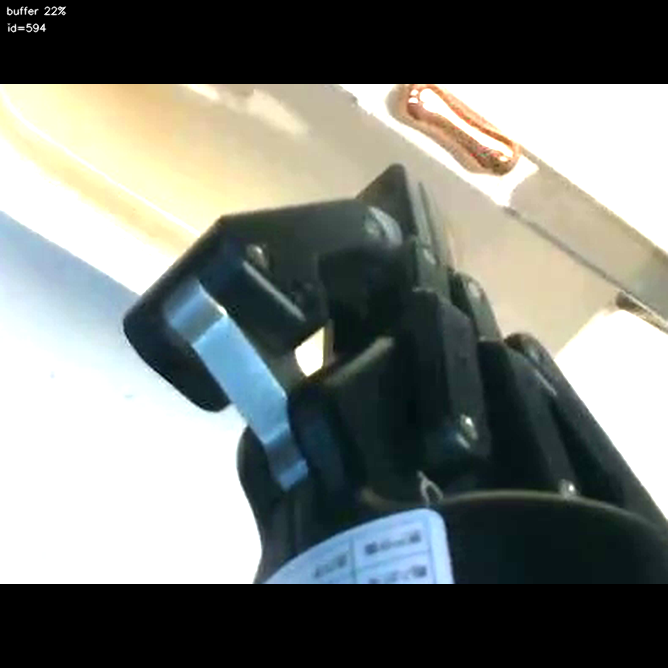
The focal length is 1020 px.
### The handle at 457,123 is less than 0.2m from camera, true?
Nope.

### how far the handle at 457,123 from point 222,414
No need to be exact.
0.32m.

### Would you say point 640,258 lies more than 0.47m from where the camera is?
Nope.

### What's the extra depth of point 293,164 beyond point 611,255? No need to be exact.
0.21m.

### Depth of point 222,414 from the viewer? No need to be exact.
0.61m.

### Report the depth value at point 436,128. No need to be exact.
0.33m.

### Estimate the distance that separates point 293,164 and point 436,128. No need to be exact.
0.25m.

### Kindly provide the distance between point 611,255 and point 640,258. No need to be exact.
0.01m.

